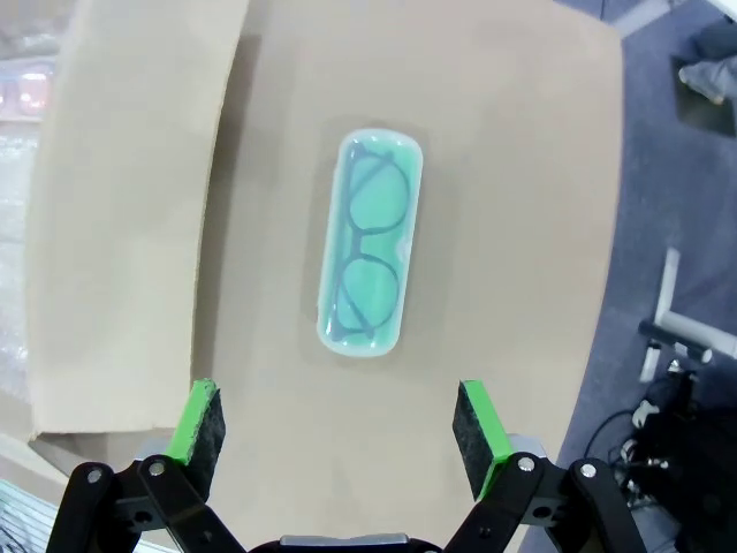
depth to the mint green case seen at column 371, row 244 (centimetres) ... 29
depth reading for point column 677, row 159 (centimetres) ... 118
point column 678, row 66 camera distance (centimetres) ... 113
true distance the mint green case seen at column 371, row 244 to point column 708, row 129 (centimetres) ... 171
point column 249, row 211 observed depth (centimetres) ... 31
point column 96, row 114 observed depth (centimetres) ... 22
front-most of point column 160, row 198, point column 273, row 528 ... point column 160, row 198
